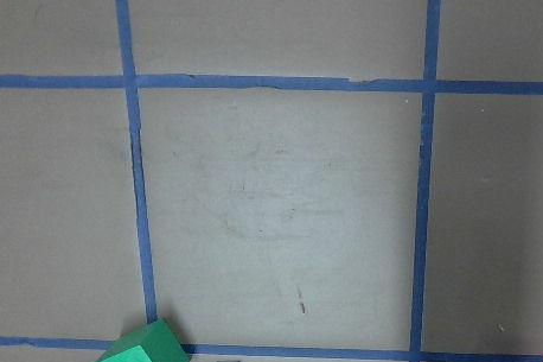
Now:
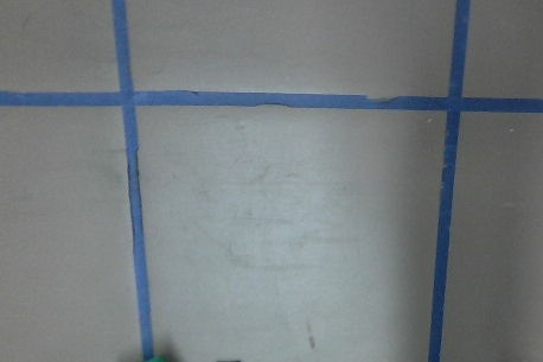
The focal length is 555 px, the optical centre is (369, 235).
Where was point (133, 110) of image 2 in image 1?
[135, 92]
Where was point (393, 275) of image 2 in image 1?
[376, 246]
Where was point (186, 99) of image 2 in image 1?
[184, 81]
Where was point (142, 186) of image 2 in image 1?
[145, 163]
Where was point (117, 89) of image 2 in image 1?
[121, 73]
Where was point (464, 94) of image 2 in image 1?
[438, 76]
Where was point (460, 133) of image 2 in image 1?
[436, 112]
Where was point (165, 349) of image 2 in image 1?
[167, 312]
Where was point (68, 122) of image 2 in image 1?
[77, 104]
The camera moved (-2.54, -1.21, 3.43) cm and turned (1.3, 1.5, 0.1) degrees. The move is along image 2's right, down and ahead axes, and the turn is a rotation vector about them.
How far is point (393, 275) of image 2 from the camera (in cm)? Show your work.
Same point in image 1: (376, 246)
Lens distortion: small
With the camera's turn undone = (376, 246) rotated by (-1.3, -1.5, -0.1) degrees = (361, 259)
Parallax in x = 361 − 393 = -32 px
Pixels from centre = 361 − 369 = -8 px
Depth = (focal length × move right − pixels from centre × move ahead) / parallax = (555 × (-2.54) − (-8) × 3.43) / (-32) = (-1409.7 − (-27.44)) / (-32) = -1382.26 / (-32) = 43.2 cm
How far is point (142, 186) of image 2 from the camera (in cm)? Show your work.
Same point in image 1: (145, 163)
Lens distortion: small
With the camera's turn undone = (145, 163) rotated by (-1.3, -1.5, -0.1) degrees = (128, 175)
Parallax in x = 128 − 142 = -14 px
Pixels from centre = 128 − 369 = -241 px
Depth = (focal length × move right − pixels from centre × move ahead) / parallax = (555 × (-2.54) − (-241) × 3.43) / (-14) = (-1409.7 − (-826.63)) / (-14) = -583.07 / (-14) = 41.6 cm
